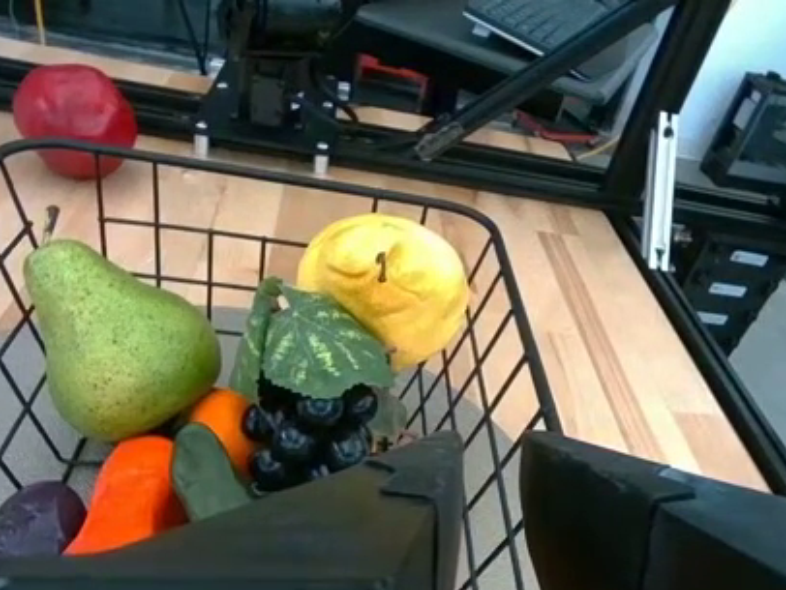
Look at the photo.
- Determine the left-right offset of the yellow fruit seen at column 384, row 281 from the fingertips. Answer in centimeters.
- Looks like 3.3 cm to the left.
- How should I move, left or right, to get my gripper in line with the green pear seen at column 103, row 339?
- I'd say left.
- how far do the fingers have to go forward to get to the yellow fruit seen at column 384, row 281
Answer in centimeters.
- 15.6 cm along the approach axis.
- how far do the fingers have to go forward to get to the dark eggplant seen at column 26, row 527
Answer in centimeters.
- 9.3 cm forward.
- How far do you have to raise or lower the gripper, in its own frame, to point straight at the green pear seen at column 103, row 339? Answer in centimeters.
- For the arm to point straight at the green pear seen at column 103, row 339, its up/down shift in the tool frame is 2.4 cm down.
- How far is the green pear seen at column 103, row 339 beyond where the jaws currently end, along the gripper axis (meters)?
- Around 0.139 m to go.
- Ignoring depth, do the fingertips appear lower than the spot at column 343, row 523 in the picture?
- Nope.
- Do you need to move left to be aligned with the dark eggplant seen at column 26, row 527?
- Yep.
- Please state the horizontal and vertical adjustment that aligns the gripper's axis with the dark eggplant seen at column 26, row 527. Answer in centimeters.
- Shift 15.9 cm to the left and 8.0 cm down.
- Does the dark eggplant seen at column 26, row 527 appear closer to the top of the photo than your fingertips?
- Nope.
